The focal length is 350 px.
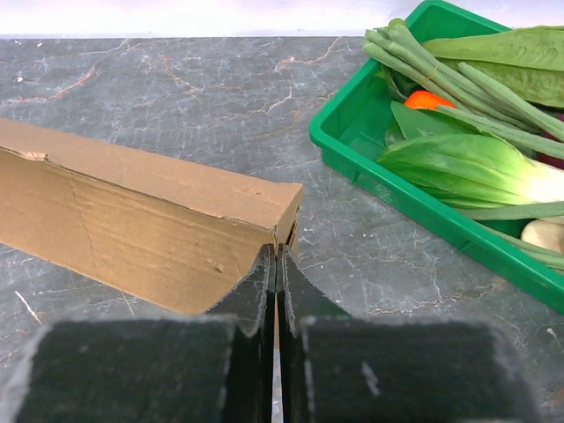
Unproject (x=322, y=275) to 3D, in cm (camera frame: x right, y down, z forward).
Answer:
(4.2, 6.3, 34.1)

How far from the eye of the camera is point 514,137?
297 mm

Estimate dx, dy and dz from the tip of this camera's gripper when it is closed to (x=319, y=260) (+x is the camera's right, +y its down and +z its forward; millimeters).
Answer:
(41, 30, 198)

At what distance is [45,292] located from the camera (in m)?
0.351

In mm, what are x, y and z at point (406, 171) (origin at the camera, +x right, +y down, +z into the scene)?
(117, -38, 318)

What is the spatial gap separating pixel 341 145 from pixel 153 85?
281 millimetres

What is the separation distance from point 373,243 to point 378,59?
0.633ft

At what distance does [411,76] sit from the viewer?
0.368 meters

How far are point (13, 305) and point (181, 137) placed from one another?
25.1cm

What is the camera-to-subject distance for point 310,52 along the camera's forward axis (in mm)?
463

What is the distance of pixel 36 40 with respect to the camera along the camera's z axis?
507 millimetres

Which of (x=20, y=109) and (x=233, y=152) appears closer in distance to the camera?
(x=233, y=152)

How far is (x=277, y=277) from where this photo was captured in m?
0.110

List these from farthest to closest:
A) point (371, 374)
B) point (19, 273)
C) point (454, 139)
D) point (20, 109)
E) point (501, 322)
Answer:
point (20, 109) > point (19, 273) > point (501, 322) > point (454, 139) > point (371, 374)

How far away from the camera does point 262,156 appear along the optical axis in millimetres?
401

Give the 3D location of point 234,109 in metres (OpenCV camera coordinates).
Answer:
(-0.057, -0.128, 0.432)

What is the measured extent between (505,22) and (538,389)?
466mm

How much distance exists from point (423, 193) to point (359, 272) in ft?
0.320

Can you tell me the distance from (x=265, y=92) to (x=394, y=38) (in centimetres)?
16.4

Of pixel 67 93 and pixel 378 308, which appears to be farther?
pixel 67 93

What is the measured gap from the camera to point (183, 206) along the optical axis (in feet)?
0.481

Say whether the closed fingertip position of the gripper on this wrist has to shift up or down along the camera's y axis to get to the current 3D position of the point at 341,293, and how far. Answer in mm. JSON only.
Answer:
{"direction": "down", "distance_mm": 61}

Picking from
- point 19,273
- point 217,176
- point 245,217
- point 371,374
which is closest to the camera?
point 371,374

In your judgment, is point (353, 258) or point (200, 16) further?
point (200, 16)

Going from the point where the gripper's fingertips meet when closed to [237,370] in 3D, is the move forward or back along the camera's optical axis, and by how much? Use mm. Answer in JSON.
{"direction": "back", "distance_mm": 109}

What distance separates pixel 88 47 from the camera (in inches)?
19.44

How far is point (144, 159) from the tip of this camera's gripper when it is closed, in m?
0.083
